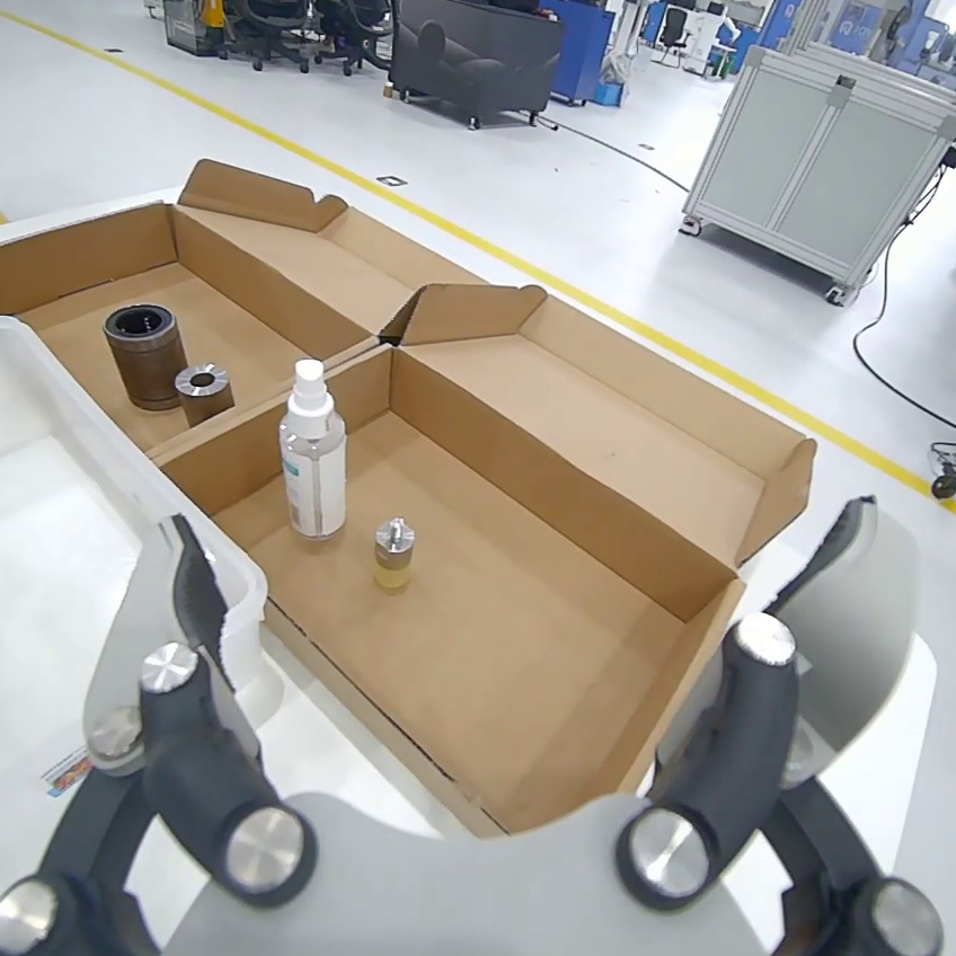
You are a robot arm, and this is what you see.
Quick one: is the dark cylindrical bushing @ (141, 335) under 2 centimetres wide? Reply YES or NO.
NO

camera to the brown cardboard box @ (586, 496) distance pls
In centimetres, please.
39.8 centimetres

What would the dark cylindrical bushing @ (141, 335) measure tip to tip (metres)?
0.085 metres

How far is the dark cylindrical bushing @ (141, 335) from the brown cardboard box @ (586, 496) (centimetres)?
35.6 centimetres

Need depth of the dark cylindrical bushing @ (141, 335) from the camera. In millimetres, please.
399 millimetres

